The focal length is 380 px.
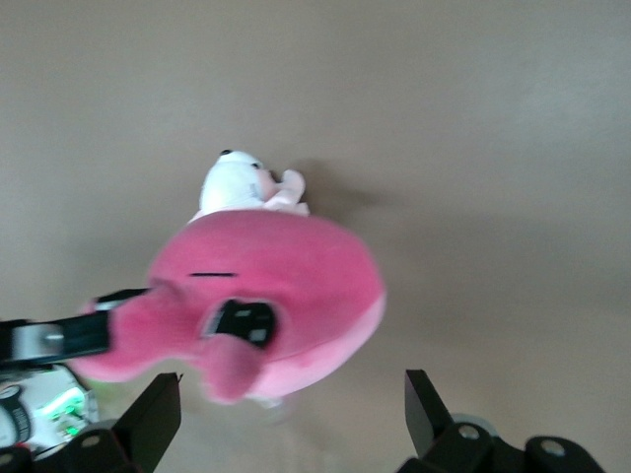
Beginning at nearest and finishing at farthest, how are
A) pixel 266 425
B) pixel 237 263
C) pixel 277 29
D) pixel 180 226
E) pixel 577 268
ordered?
pixel 237 263
pixel 577 268
pixel 277 29
pixel 180 226
pixel 266 425

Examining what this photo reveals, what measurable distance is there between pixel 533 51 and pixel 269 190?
0.374m

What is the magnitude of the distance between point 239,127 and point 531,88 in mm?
433

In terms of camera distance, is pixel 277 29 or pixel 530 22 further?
pixel 277 29

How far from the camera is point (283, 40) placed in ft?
1.886

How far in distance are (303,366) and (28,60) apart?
90.7 centimetres

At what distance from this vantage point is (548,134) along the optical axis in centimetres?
48.5

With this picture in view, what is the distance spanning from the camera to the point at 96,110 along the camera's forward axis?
0.734 meters

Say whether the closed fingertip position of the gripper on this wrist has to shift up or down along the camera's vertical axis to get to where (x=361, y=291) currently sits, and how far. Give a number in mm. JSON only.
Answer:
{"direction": "up", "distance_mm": 27}

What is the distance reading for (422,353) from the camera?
620 millimetres

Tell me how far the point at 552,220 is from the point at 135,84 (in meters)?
0.718

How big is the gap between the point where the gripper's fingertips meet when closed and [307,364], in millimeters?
50

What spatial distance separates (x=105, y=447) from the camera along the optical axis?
100mm

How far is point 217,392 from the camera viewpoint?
7.17 inches

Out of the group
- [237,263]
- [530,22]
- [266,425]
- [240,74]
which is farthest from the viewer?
[266,425]

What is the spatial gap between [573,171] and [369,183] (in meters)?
0.268

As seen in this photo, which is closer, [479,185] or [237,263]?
[237,263]

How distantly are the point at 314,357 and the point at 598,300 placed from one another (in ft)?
1.592

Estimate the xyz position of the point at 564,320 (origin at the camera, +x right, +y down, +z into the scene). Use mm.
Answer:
(347, 117, 533)

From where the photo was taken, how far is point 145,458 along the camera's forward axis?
0.120 meters

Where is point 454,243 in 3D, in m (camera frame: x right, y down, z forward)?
(0.200, 0.009, 0.561)

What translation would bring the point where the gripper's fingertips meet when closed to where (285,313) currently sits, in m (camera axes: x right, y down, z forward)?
(-0.007, -0.018, 0.046)

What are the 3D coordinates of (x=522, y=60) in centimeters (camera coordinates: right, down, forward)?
(25.7, -22.4, 47.6)

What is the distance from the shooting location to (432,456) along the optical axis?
9.4cm

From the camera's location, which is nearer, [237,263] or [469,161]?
[237,263]

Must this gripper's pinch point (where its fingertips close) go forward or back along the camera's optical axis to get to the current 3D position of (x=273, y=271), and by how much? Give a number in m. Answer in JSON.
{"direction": "forward", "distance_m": 0.055}

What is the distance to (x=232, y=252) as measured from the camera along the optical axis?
0.734 ft
